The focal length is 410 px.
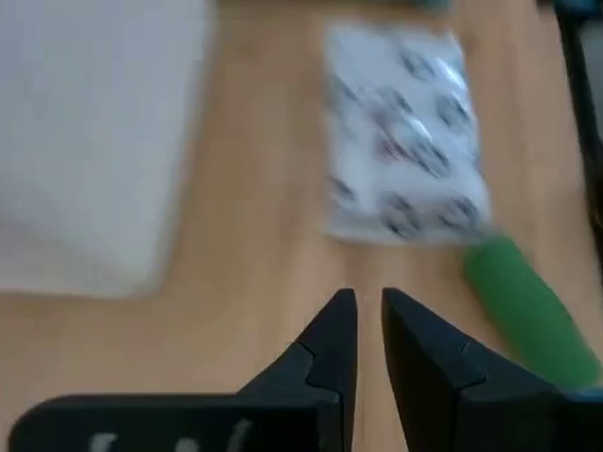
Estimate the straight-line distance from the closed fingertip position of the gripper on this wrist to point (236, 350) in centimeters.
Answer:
18.8

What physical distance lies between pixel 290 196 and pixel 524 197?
18.5 centimetres

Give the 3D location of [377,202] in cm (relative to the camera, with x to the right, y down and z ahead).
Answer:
(5.0, -1.5, 26.3)

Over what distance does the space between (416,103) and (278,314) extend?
0.600ft

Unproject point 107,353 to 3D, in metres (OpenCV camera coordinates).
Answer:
(-0.129, 0.085, 0.277)

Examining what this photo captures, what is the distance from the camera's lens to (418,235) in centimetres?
28.5

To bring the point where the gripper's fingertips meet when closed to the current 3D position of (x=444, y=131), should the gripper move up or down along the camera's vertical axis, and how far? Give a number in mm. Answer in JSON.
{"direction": "up", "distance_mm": 90}

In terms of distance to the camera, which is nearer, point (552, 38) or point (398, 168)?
point (398, 168)

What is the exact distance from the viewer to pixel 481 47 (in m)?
0.373

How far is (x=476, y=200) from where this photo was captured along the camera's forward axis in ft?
0.901

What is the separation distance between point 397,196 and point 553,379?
0.485ft

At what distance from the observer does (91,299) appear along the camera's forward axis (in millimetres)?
292

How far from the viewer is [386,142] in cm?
27.7

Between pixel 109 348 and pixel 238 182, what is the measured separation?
14.7 cm

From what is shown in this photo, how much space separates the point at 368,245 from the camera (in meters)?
0.299

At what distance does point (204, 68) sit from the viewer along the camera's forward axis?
0.371m

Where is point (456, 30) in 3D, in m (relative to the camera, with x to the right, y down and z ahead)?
(0.149, -0.188, 0.382)

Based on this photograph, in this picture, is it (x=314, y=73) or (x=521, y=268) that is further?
(x=314, y=73)

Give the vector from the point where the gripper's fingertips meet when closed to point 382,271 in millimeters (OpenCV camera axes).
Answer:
(42, 13, 183)

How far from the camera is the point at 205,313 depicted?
28.5cm

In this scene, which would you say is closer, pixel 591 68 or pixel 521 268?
pixel 521 268

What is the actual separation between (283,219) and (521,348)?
0.609 ft

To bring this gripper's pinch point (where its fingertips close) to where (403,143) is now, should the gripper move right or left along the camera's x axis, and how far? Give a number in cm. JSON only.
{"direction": "right", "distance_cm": 5.5}

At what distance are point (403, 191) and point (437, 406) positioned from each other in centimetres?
21.4

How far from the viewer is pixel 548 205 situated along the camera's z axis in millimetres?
307
